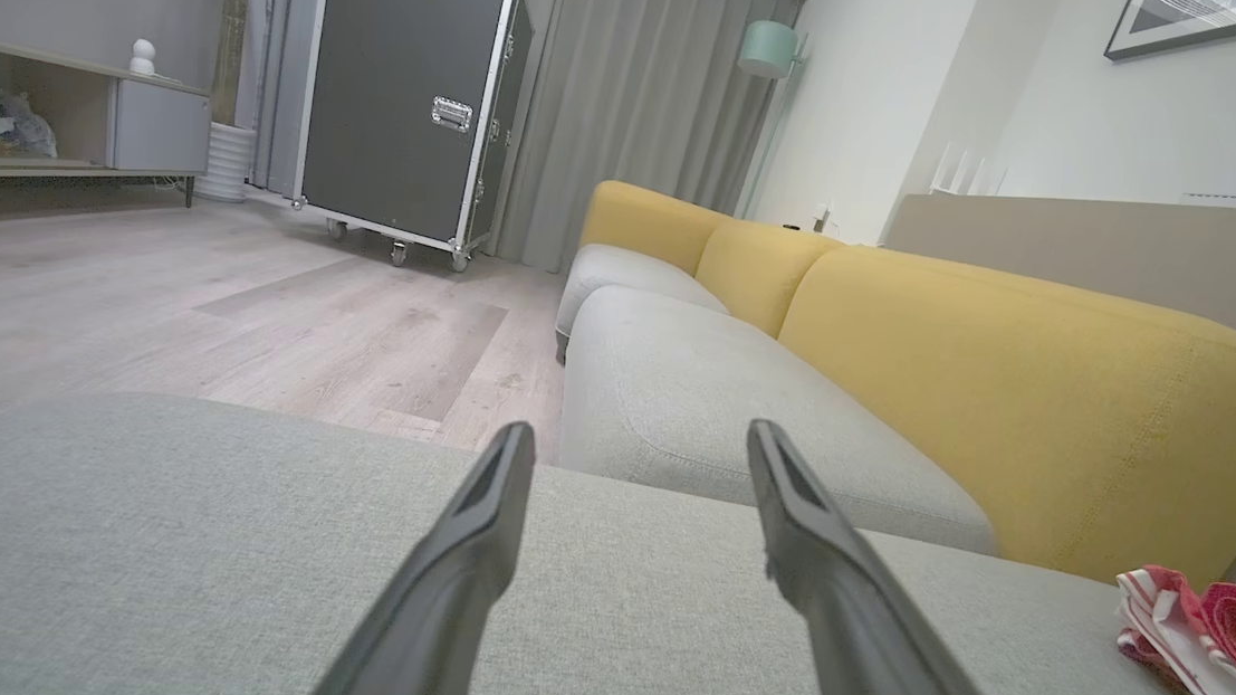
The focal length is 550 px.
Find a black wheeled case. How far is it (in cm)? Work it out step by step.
Position in the image: (414, 104)
Edges: (311, 93), (489, 122)
Span in pixels = √((489 - 311)² + (122 - 93)²) = 180 px
Physical span ≈ 70.9 cm
Distance = focal length · physical span / span in pixels = 550 · 70.9 / 180 = 216.6 cm
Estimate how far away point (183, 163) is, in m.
2.153
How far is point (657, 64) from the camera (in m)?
3.264
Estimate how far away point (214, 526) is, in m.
0.259
